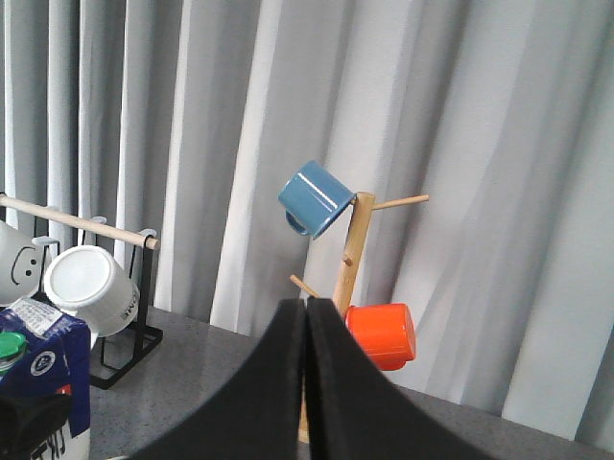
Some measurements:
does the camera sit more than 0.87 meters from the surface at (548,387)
No
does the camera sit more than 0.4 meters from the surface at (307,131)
Yes
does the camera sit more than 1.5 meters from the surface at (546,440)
No
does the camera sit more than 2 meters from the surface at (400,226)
No
